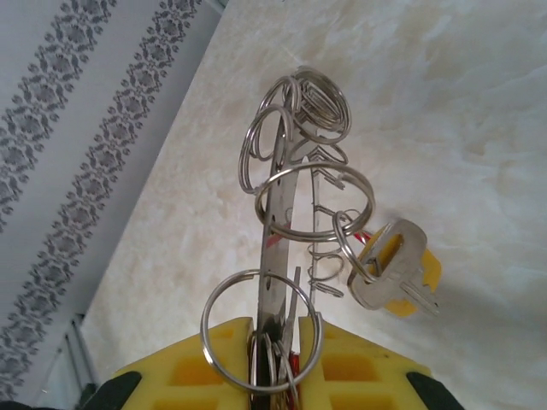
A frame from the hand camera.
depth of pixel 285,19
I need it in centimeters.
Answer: 47.3 centimeters
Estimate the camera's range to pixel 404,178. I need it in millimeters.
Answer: 243 millimeters
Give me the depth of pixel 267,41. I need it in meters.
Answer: 0.488 meters
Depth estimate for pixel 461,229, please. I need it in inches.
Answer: 7.9 inches
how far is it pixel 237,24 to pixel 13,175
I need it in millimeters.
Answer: 472 millimeters
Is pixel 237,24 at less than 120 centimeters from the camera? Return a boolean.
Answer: True
